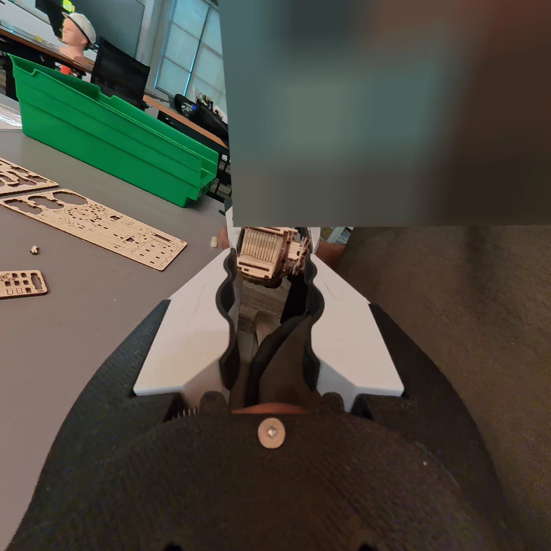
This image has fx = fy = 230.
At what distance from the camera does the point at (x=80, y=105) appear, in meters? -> 0.357 meters
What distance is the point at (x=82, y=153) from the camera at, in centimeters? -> 39.5 centimeters
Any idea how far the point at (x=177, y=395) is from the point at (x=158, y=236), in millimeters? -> 309 millimeters
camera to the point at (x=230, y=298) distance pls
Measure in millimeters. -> 103 millimeters
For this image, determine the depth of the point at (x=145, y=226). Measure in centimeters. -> 32.6 centimeters
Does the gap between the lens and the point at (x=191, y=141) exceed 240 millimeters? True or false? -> True
